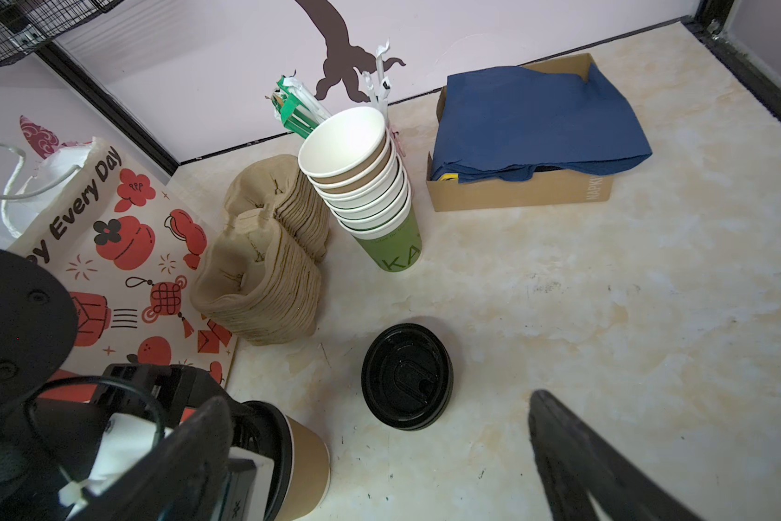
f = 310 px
### For the gripper to line up with the tan paper cup at column 304, row 459, what vertical move in the gripper frame is needed in mm? Reply in plain English.
Nudge it 185 millimetres down.

### Can you tell me the distance from the gripper's fingers to the open cardboard box at column 518, row 198 in mm? Reply in plain English.
Around 353 millimetres to the open cardboard box at column 518, row 198.

### Exercise: find the lateral displacement from the fingertips to the tan paper cup at column 304, row 459. Measure in mm. Reply in plain English.
Maybe 64 millimetres left.

### Please estimate how far the tan paper cup at column 304, row 459 lies ahead of the gripper tips along its pointing axis. Measure in mm. Reply in plain English.
92 millimetres or so.

